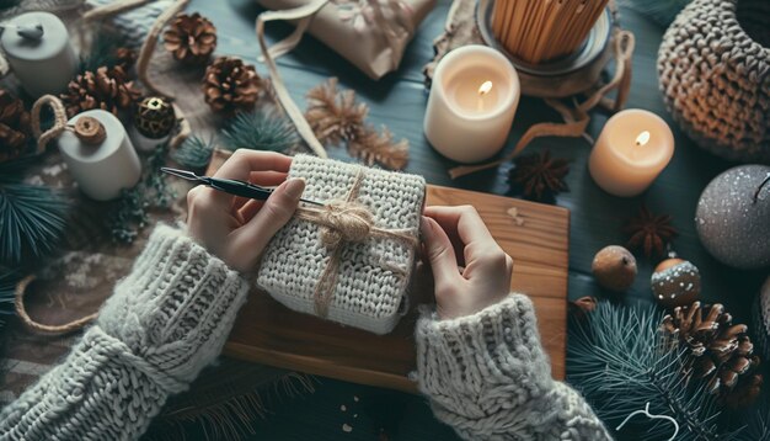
Prompt: Which object has the greater depth, the gray knitted gift pouch or the lit white pillar candle @ (471, 104)?
Response: the lit white pillar candle

Prompt: Which object has the greater depth, the twine bow or point (422, 0)?
Response: point (422, 0)

Prompt: Which object has the greater depth, the knit sweater cuff @ (175, 306) or point (304, 64)?
Response: point (304, 64)

Prompt: Between point (159, 344) and the lit white pillar candle @ (471, 104), what's the distance? Report lengths in centimeters.
Response: 34.6 cm

